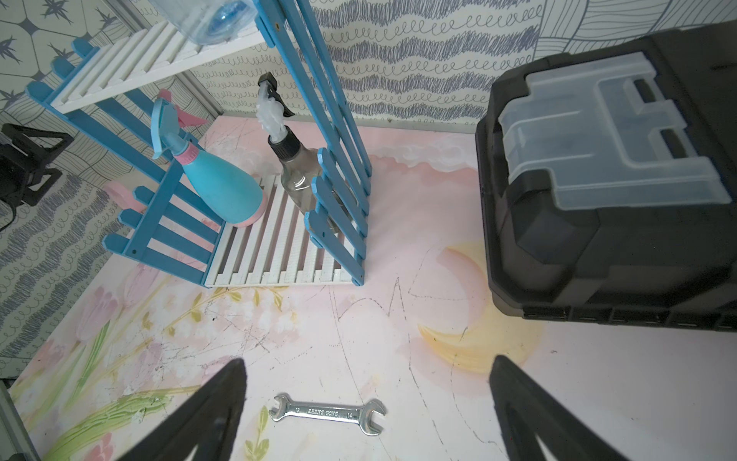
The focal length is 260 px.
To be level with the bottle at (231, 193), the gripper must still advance 33.3 centimetres.
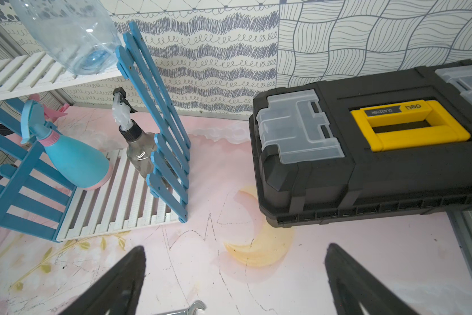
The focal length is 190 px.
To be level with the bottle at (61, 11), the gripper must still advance 18.3 centimetres.
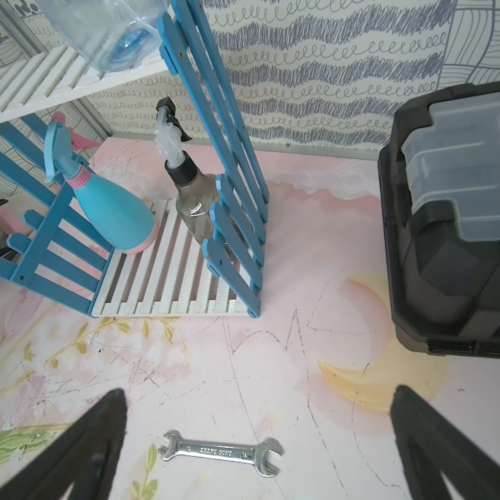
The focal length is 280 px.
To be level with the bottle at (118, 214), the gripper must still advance 34.1 centimetres.
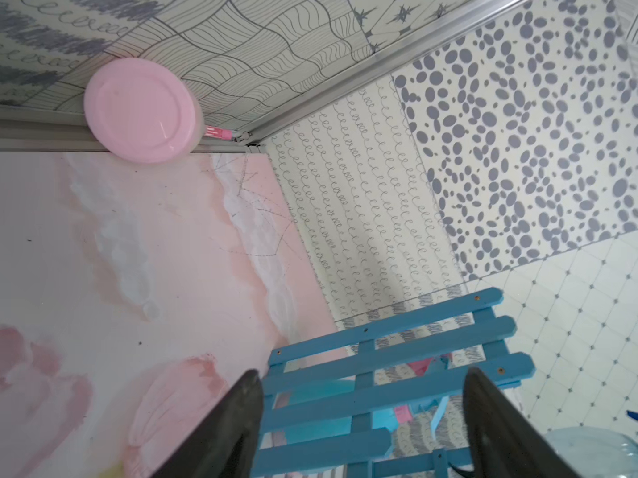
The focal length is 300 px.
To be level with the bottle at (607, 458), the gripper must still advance 12.1 centimetres.
